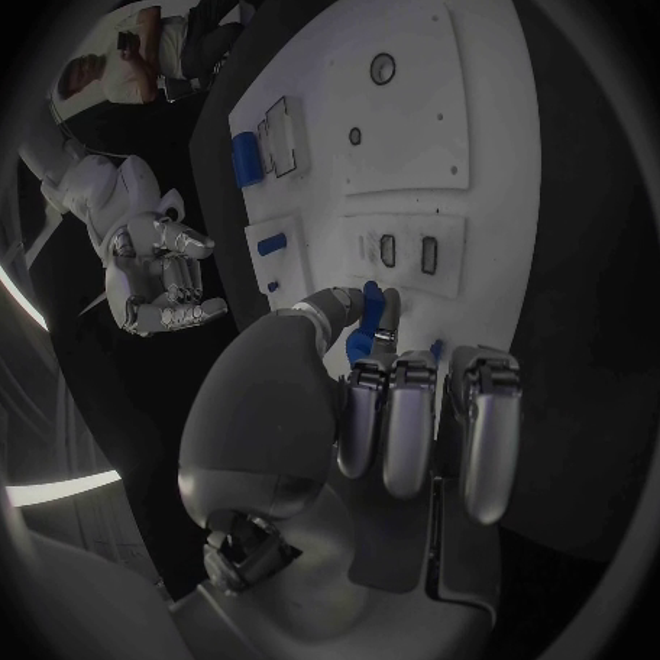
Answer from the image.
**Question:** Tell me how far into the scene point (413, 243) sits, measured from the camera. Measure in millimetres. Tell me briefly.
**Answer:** From the lens, point (413, 243) is about 142 mm away.

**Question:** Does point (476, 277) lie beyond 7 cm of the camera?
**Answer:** yes

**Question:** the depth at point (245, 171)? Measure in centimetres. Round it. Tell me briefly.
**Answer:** Seen from the camera, point (245, 171) lies at a depth of 22 cm.

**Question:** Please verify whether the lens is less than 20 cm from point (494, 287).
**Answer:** yes

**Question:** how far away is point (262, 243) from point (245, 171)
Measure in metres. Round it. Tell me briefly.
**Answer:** The actual distance between point (245, 171) and point (262, 243) is close to 0.09 m.

